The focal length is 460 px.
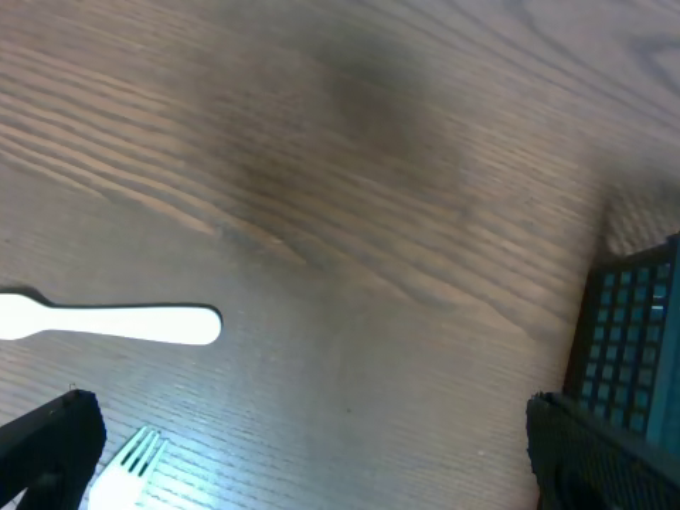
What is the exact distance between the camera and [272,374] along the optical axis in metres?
0.29

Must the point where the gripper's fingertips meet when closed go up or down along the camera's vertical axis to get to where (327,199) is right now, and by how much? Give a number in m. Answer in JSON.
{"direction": "up", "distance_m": 0.072}

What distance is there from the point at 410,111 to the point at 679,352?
0.26 meters

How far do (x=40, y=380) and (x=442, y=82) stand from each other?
0.33 m

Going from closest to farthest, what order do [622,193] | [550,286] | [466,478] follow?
[466,478]
[550,286]
[622,193]

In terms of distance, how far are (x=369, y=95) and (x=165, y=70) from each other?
14.2 centimetres

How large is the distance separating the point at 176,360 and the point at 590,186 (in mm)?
318

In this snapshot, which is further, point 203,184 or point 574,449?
point 203,184

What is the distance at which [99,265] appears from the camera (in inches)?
10.96

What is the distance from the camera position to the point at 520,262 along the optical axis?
0.33 m

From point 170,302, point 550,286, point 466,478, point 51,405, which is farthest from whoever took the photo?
point 550,286

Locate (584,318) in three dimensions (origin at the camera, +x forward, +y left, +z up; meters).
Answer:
(0.328, -0.168, -0.044)

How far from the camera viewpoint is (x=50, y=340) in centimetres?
26.7

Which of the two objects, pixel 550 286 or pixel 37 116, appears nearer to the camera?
pixel 37 116

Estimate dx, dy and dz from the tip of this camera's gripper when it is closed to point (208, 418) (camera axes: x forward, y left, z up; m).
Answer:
(0.183, 0.074, -0.067)

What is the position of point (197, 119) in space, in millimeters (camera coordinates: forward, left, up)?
(304, 96, 91)

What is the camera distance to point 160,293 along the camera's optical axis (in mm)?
283

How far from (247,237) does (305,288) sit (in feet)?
0.17

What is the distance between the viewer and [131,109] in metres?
0.30

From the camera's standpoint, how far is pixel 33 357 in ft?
0.86

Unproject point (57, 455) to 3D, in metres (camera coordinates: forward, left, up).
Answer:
(0.077, 0.050, -0.035)

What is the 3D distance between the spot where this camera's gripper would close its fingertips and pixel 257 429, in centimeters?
20.7

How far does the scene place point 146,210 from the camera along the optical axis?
0.29 meters

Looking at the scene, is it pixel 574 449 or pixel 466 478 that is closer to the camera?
pixel 574 449

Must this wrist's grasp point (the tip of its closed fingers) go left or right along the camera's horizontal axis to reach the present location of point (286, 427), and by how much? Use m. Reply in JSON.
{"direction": "left", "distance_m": 0.026}

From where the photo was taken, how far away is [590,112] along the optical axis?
36.2cm

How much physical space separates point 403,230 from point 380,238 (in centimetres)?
1.7
